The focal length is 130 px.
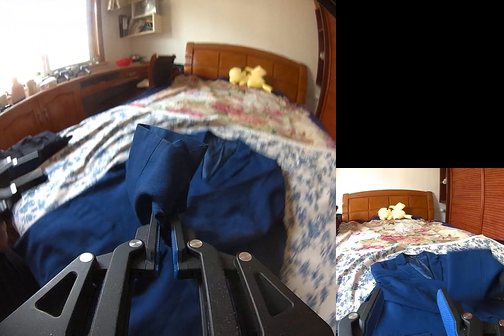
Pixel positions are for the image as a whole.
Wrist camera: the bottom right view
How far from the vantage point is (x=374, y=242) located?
91.0 cm

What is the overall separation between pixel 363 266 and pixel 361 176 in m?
1.754

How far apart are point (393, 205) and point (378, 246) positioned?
120.1 centimetres

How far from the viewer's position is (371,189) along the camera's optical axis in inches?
66.69

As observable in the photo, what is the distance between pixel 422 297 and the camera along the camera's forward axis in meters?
0.335

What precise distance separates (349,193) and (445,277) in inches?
75.71

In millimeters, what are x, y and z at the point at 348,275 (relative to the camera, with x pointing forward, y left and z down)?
(454, 293, 93)

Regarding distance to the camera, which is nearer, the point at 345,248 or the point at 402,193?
the point at 345,248

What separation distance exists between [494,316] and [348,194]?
82.65 inches

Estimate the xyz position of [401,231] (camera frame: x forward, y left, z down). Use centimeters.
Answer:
(135.3, 20.1, -22.6)

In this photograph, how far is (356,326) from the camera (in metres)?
0.062

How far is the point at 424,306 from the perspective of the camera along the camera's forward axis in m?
0.306

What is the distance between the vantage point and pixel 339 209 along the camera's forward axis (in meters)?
1.607

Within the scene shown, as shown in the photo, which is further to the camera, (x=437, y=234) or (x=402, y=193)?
(x=402, y=193)

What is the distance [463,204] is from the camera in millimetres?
1454

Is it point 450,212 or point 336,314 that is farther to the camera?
point 450,212

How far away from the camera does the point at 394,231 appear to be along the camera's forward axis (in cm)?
134.3
